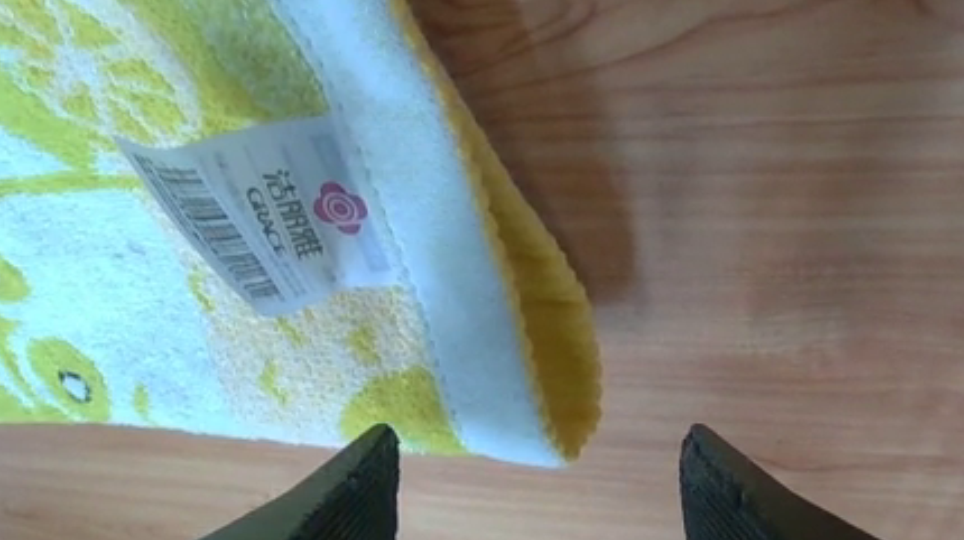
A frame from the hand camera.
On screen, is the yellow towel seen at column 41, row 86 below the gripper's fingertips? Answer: no
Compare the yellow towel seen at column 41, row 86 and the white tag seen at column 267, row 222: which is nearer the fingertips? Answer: the white tag
